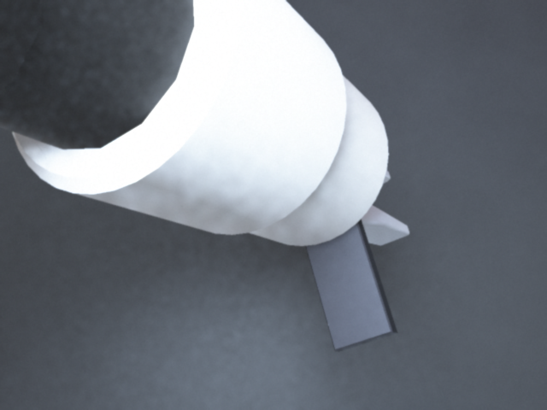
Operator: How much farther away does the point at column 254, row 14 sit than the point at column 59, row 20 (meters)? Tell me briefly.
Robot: By about 0.029 m.
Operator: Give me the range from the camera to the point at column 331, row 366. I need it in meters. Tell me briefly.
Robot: 0.406 m, roughly.
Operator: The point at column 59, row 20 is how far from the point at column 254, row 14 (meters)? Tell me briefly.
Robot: The distance is about 0.042 m.
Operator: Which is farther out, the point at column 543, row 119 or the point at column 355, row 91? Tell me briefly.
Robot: The point at column 543, row 119 is more distant.
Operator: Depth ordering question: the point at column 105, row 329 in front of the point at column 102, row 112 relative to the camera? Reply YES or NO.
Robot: NO
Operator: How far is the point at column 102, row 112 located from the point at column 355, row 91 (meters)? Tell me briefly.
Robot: It's about 0.098 m.
